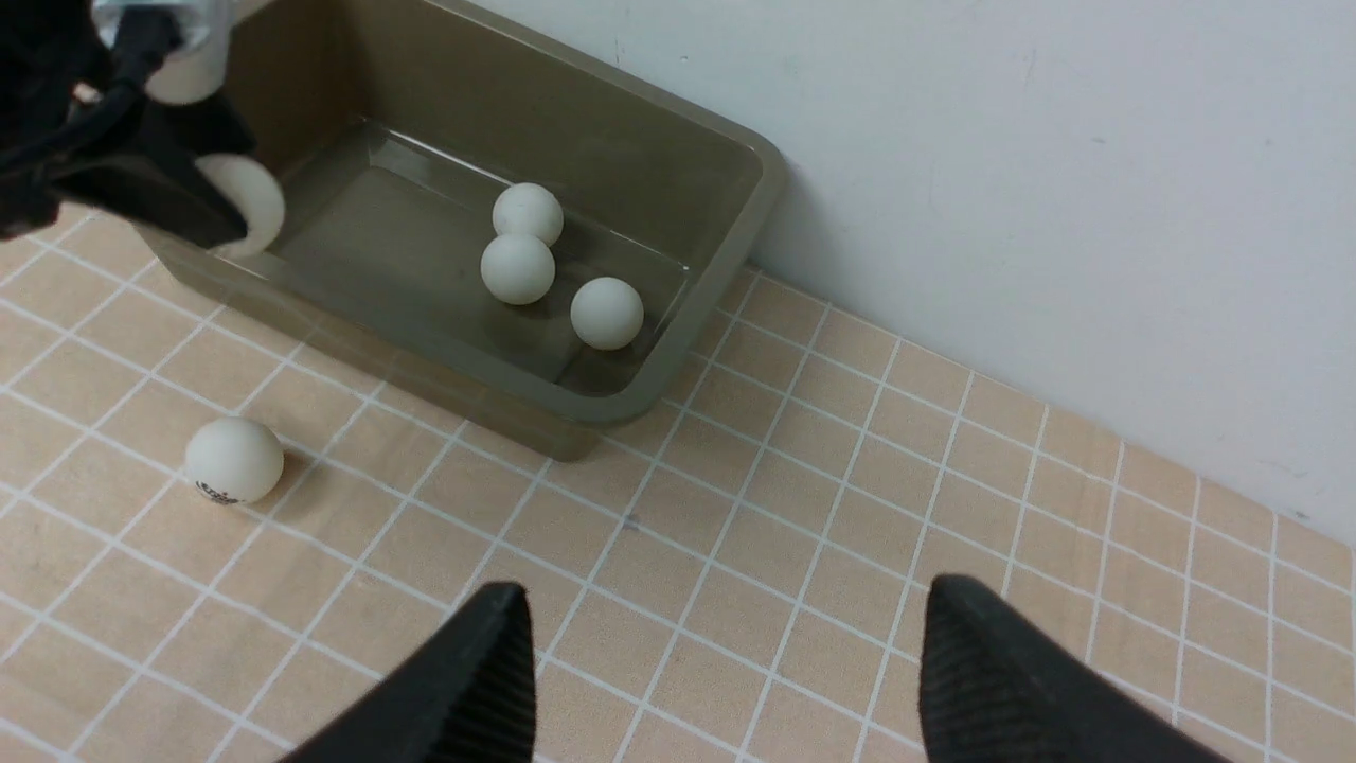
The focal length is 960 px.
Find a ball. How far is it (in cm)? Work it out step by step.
Location: (233, 457)
Opposite edges: (202, 428), (267, 493)
Size in the image = sqrt((267 - 202)^2 + (493 - 428)^2) = 92 px
Actual size: about 4.0 cm
Distance = focal length * actual size / size in the image = 960 * 4.0 / 92 = 41.7 cm
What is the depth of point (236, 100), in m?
0.530
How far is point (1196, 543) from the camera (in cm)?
54.4
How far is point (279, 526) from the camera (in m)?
0.444
